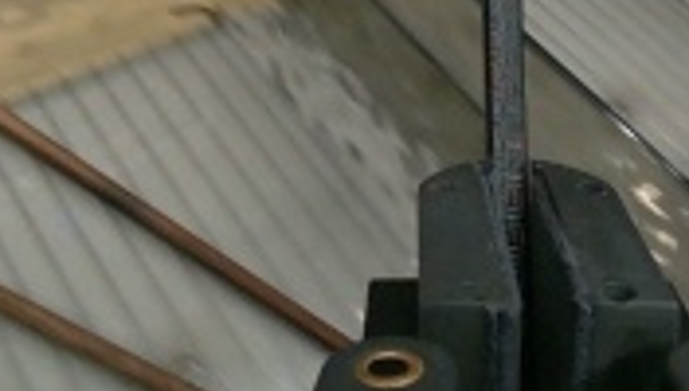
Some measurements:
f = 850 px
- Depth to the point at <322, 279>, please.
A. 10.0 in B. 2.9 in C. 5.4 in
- A
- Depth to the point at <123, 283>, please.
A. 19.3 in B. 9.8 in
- B
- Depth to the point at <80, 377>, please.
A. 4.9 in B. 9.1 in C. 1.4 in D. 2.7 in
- B
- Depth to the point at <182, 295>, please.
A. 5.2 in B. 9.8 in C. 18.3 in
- B
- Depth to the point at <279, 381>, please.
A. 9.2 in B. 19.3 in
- A
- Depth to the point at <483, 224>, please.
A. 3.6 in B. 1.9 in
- A
